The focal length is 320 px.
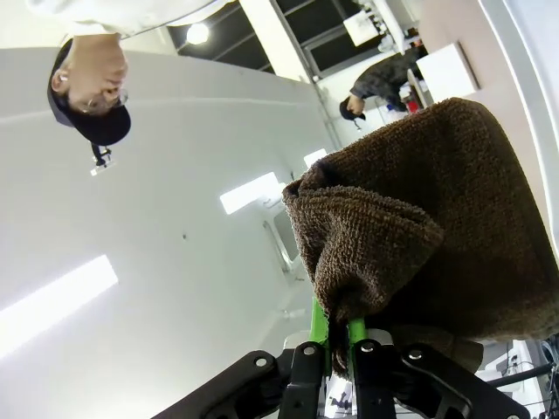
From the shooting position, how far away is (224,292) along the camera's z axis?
2.355 meters

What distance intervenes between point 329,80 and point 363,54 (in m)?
0.856

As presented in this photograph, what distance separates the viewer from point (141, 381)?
1.553 meters

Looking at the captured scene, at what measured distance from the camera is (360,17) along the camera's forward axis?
164.98 inches

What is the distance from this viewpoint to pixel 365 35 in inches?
168.91

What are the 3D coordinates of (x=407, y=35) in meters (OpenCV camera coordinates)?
(0.742, -1.027, 1.466)

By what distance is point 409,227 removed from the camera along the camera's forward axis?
102 mm

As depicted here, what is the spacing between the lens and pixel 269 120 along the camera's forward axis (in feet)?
12.706

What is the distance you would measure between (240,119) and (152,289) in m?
2.125

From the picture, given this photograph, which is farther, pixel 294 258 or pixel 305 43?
pixel 305 43

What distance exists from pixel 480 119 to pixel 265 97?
4204 millimetres

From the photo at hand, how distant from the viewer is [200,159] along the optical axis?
8.434 ft

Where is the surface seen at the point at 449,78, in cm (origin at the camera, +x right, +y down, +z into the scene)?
(36.0, -29.0, 54.3)

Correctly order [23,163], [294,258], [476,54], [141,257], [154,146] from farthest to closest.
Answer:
1. [294,258]
2. [154,146]
3. [141,257]
4. [23,163]
5. [476,54]

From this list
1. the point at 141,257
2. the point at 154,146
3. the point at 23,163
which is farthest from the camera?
the point at 154,146

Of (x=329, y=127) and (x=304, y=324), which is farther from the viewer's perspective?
(x=329, y=127)

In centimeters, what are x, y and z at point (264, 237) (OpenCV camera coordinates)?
(-9.9, 17.8, 300.1)

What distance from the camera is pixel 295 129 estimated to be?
14.541 ft

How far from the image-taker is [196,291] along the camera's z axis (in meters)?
2.124

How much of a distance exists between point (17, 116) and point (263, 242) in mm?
2275

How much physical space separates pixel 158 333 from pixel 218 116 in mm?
2086

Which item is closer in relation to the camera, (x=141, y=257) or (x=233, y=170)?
(x=141, y=257)

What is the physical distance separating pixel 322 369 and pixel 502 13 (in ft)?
1.241
